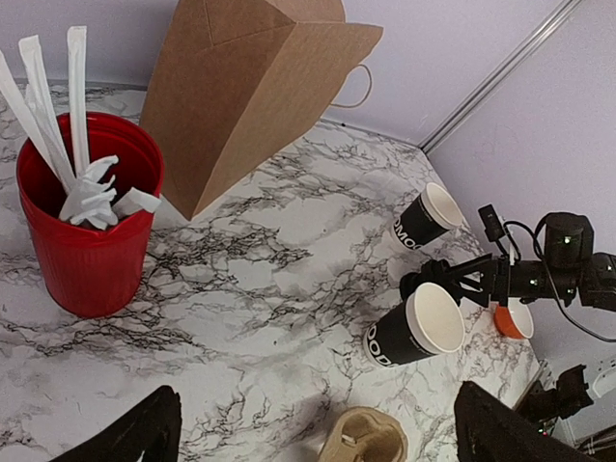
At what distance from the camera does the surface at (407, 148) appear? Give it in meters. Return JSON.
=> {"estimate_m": 0.865}
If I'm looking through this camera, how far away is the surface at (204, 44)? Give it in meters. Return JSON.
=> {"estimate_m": 0.240}
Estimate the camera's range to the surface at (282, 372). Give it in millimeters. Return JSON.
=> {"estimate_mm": 327}
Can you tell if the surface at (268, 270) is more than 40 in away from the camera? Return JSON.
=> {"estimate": false}
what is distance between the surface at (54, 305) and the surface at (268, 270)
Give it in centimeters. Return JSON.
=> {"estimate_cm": 24.9}
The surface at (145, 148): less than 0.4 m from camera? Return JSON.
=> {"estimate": true}
